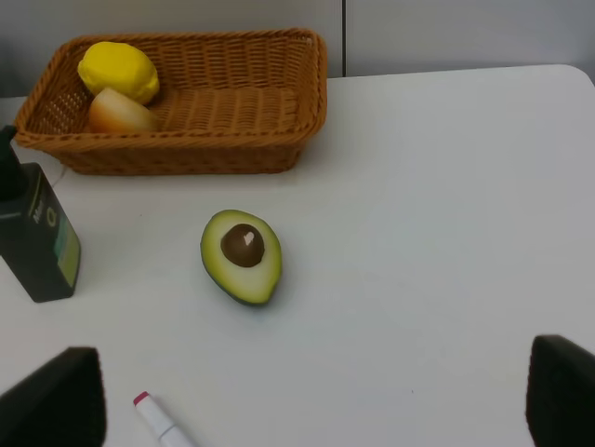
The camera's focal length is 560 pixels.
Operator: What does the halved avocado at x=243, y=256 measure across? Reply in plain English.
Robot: 7.2 centimetres wide.
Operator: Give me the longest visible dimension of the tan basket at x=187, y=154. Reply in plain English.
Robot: It comes to about 30.3 centimetres.
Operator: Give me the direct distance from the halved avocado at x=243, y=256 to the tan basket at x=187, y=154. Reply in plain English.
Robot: ~14.5 centimetres
